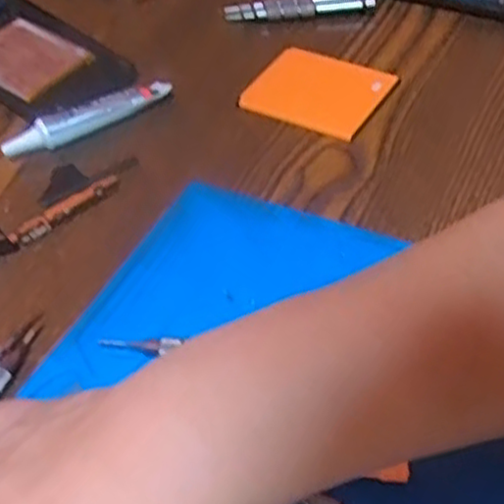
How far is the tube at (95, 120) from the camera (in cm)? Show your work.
Opposite edges: (0, 147), (171, 91)
Physical span ~ 10.9 cm
Apparent span = sqrt((171 - 0)**2 + (147 - 91)**2) = 180 px
Focal length ~ 730 px
Distance = focal length * physical span / apparent span = 730 * 10.9 / 180 = 44.2 cm
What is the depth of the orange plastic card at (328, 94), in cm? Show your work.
Opposite edges: (238, 106), (398, 78)
Physical span ~ 10.0 cm
Apparent span = sqrt((398 - 238)**2 + (106 - 78)**2) = 162 px
Distance = focal length * physical span / apparent span = 730 * 10.0 / 162 = 45.1 cm
